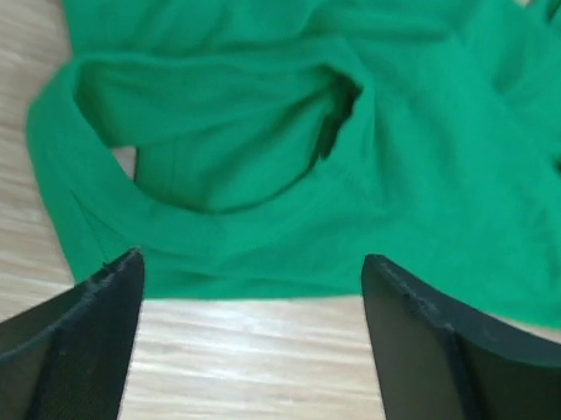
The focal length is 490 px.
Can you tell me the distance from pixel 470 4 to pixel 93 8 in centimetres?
22.9

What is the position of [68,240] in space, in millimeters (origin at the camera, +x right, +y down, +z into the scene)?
(-96, 14, 217)

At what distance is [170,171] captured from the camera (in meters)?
0.251

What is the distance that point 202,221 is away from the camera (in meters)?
0.247

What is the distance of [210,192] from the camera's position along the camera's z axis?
256 mm

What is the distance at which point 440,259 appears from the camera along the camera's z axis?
1.070ft

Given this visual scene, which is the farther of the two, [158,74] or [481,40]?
[481,40]

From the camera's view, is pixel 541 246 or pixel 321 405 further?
pixel 541 246

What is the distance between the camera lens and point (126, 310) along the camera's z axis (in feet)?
0.422

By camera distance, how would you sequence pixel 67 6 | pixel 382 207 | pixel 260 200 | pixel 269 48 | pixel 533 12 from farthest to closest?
1. pixel 533 12
2. pixel 382 207
3. pixel 260 200
4. pixel 269 48
5. pixel 67 6

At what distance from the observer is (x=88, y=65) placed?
201 mm

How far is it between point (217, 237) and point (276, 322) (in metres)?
0.070

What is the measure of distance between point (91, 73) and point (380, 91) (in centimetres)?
15.9

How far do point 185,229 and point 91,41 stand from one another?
0.329ft

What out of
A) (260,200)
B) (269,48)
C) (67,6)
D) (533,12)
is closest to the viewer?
(67,6)

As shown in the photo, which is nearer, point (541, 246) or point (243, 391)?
point (243, 391)

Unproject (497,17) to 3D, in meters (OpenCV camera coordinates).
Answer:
(0.143, -0.127, 0.319)

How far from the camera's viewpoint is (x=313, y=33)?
261mm

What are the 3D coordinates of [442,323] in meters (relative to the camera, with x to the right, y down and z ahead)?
(0.030, 0.021, 0.092)

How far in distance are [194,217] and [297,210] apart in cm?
6.6

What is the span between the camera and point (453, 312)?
0.097 m

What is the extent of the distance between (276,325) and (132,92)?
155 millimetres

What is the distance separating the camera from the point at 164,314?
259 mm
